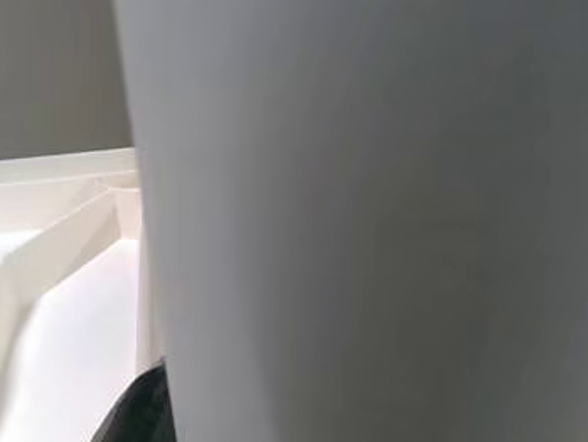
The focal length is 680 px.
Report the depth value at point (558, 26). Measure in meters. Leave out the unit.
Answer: 0.044
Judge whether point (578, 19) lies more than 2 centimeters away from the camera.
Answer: Yes.
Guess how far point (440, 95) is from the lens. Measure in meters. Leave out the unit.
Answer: 0.045
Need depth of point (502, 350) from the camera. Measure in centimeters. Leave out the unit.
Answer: 5.2
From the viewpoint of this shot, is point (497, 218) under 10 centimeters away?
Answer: Yes.
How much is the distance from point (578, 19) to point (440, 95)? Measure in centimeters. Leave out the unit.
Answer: 0.9
